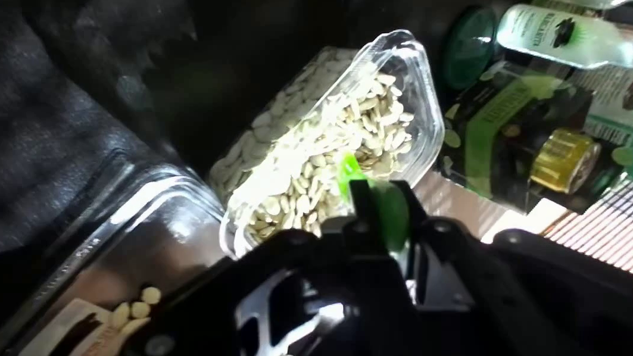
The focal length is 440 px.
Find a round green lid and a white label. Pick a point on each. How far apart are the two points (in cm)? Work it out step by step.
Round green lid: at (468, 52), depth ≈ 45.6 cm
White label: at (90, 353), depth ≈ 30.7 cm
Difference across the image ≈ 40.6 cm
Depth difference = 45.6 − 30.7 = 14.9 cm
Straight-line distance = √(difference across the image² + depth difference²) = √(40.6² + 14.9²) = 43.2 cm
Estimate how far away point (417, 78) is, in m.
0.311
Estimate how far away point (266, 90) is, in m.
0.310
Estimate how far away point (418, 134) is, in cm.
35.8
